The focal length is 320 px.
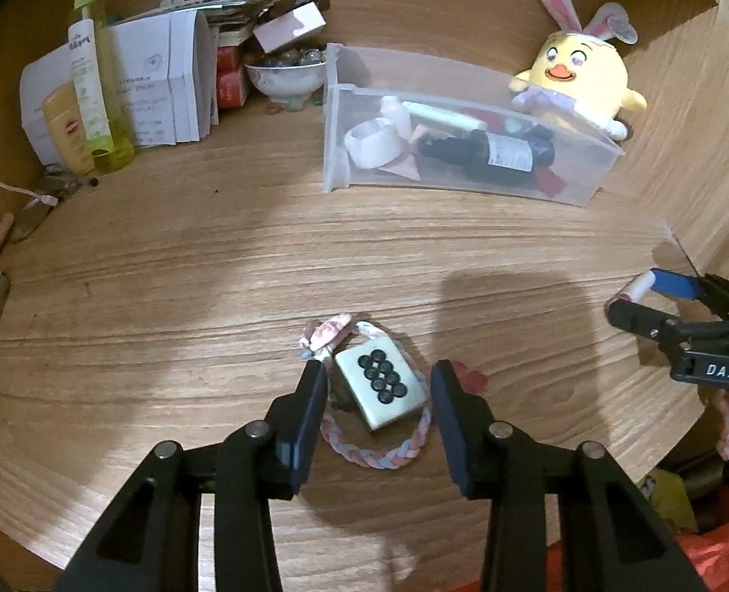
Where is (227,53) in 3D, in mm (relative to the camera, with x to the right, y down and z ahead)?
(-138, -235, 221)

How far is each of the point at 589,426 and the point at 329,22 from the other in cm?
47.4

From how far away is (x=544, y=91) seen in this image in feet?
0.929

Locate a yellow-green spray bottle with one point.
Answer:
[93,85]

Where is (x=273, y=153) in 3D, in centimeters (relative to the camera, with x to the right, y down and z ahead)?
(-7.8, -11.8, 23.9)

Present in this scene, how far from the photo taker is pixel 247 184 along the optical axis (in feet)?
0.693

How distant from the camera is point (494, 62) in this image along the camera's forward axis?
1.158 feet

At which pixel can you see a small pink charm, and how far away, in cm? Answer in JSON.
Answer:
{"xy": [323, 333], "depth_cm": 13.6}

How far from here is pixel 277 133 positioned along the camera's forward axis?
0.863ft

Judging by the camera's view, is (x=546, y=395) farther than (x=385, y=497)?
Yes

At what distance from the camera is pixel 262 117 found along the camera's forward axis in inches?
11.21

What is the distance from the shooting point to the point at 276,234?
0.183 metres

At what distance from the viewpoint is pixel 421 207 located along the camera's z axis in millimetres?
212

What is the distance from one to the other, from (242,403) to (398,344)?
76mm

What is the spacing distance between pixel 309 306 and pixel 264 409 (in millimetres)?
56

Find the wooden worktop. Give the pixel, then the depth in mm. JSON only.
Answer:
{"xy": [225, 276], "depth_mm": 162}

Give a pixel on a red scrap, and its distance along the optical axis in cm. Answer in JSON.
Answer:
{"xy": [470, 377], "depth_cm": 13.7}

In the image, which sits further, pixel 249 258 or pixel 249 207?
pixel 249 207

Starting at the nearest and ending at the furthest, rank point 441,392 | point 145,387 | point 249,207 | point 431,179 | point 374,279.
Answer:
point 441,392
point 145,387
point 374,279
point 249,207
point 431,179

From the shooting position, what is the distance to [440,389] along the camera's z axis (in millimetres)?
98

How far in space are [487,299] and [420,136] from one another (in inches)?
4.42
